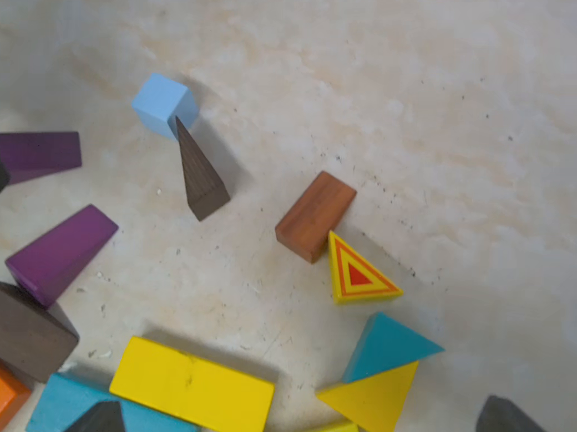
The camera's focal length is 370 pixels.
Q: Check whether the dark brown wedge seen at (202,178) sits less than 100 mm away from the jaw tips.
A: No.
